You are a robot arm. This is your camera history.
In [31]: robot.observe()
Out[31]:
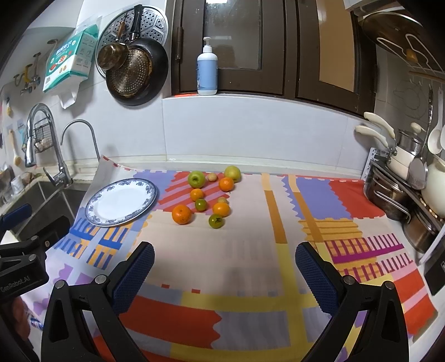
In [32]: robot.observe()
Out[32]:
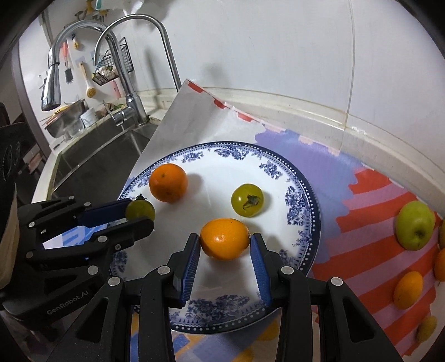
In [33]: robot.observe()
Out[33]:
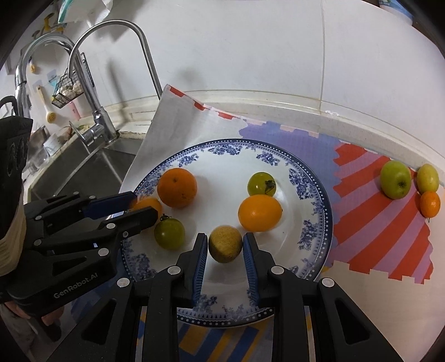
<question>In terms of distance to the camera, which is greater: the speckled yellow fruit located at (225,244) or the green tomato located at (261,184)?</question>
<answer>Ranking the speckled yellow fruit located at (225,244) and the green tomato located at (261,184) by depth, the farther comes out as the green tomato.</answer>
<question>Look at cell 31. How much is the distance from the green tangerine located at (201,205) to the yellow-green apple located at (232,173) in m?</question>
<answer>The actual distance between the green tangerine located at (201,205) and the yellow-green apple located at (232,173) is close to 0.146 m.</answer>
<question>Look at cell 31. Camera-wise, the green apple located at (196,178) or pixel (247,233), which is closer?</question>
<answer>Comparing the green apple located at (196,178) with pixel (247,233), the nearer to the camera is pixel (247,233).</answer>
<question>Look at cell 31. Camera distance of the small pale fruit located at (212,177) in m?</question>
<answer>The distance from the camera to the small pale fruit located at (212,177) is 0.500 m.</answer>
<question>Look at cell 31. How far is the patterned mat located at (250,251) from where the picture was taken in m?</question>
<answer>The patterned mat located at (250,251) sits 0.298 m from the camera.</answer>
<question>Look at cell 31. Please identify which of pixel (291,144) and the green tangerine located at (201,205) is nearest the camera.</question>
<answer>Comparing pixel (291,144) and the green tangerine located at (201,205), the smaller distance from the camera belongs to the green tangerine located at (201,205).</answer>
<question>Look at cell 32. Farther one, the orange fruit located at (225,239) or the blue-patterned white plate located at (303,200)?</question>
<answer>Of the pair the orange fruit located at (225,239) and the blue-patterned white plate located at (303,200), the one farther out is the blue-patterned white plate.</answer>
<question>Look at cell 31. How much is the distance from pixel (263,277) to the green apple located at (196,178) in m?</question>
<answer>A straight line from pixel (263,277) to the green apple located at (196,178) would be 0.304 m long.</answer>
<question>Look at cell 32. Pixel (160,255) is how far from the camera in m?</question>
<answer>The camera is separated from pixel (160,255) by 0.140 m.</answer>
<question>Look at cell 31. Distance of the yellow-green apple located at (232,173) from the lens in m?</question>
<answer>The camera sees the yellow-green apple located at (232,173) at a depth of 0.480 m.</answer>
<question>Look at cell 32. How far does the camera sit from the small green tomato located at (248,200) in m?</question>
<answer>Seen from the camera, the small green tomato located at (248,200) lies at a depth of 0.140 m.</answer>
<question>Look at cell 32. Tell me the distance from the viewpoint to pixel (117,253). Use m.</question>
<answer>The range from the camera to pixel (117,253) is 0.136 m.</answer>
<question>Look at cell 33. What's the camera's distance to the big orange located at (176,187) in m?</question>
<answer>Relative to the camera, the big orange located at (176,187) sits at a depth of 0.160 m.</answer>
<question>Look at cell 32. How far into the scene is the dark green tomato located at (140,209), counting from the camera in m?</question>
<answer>The estimated depth of the dark green tomato located at (140,209) from the camera is 0.136 m.</answer>
